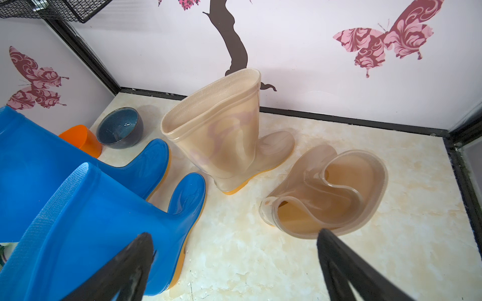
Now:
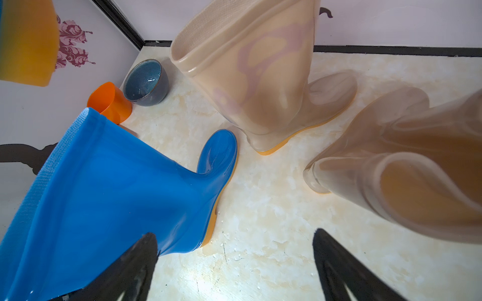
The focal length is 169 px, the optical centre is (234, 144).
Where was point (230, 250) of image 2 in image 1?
[197, 289]
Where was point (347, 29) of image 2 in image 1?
[287, 100]
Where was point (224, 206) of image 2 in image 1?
[192, 244]
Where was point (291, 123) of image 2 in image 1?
[248, 169]
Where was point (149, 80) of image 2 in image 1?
[124, 124]
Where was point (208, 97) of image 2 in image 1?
[185, 154]
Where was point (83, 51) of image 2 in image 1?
[55, 94]
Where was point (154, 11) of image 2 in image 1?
[135, 68]
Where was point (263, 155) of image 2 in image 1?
[227, 195]
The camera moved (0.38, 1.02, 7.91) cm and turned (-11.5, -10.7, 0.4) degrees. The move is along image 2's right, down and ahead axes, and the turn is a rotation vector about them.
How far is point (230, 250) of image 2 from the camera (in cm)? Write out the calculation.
In image 1: (197, 289)
Lens distortion: small, but non-square pixels can throw off triangulation
Estimated depth ≈ 33.8 cm
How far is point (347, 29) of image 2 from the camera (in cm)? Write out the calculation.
In image 1: (287, 100)
Lens distortion: small, but non-square pixels can throw off triangulation
Estimated depth ≈ 40.0 cm
